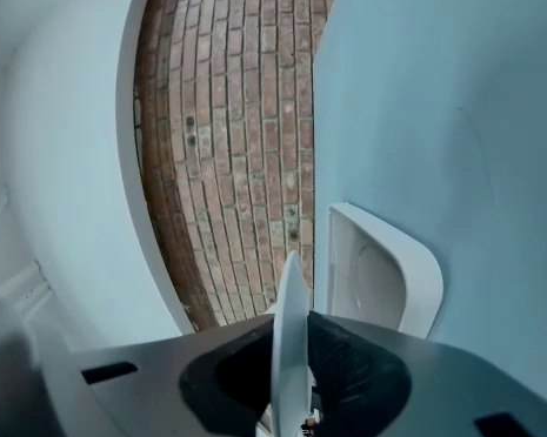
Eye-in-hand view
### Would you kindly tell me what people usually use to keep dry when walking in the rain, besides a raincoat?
An umbrella

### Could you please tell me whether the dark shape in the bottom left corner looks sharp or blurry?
Blurry

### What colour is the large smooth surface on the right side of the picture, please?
The surface is light blue.

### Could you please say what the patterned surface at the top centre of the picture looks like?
A brick surface

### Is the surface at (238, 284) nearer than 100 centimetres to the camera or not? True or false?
true

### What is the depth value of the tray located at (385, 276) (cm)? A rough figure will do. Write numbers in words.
twelve centimetres

